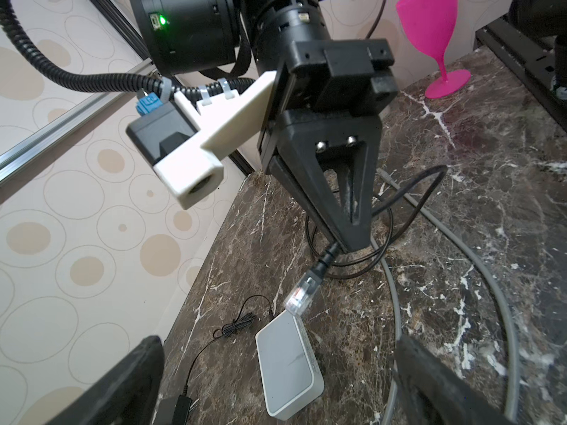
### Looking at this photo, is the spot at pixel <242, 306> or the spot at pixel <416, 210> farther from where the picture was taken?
the spot at pixel <242, 306>

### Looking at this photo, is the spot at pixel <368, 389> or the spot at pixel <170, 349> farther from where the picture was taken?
the spot at pixel <170, 349>

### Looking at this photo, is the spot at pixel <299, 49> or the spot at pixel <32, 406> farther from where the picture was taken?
the spot at pixel <32, 406>

